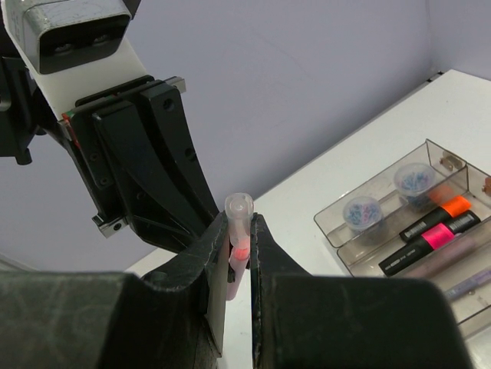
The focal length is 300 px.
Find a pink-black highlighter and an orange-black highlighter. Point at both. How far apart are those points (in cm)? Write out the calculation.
Pink-black highlighter: pixel (430, 240), depth ~ 41.4 cm
Orange-black highlighter: pixel (437, 215), depth ~ 44.6 cm
Gap across the image ~ 4.3 cm
Depth gap = 44.6 - 41.4 = 3.2 cm
Distance = sqrt(gap across the image**2 + depth gap**2) = sqrt(4.3**2 + 3.2**2) = 5.4 cm
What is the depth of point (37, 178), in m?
0.551
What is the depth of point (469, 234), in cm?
38.0
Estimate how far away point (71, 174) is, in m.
0.571
